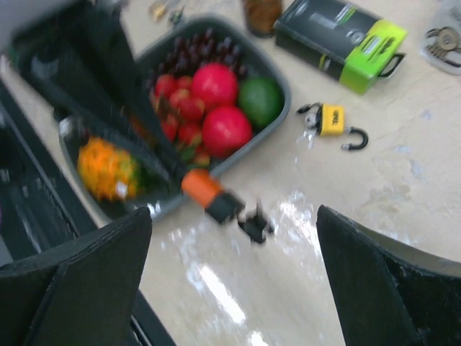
Q: Is the TCP nearer the yellow padlock at (333, 120) or the dark key at (256, 225)?
A: dark key
